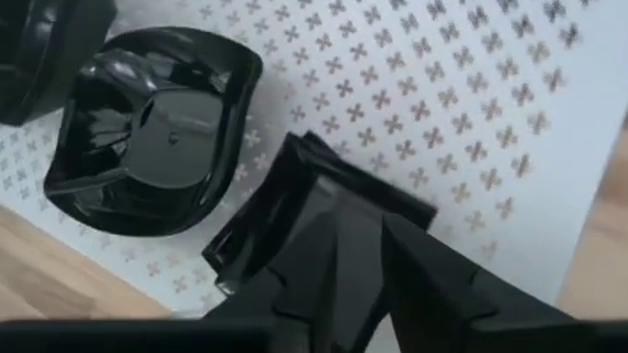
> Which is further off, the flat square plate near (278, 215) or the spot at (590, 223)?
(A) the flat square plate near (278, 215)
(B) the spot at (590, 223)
(B) the spot at (590, 223)
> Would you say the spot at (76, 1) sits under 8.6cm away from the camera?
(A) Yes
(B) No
(B) No
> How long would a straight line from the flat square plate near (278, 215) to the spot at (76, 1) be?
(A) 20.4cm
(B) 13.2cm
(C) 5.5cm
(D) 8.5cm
(B) 13.2cm
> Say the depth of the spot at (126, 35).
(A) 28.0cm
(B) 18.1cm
(B) 18.1cm
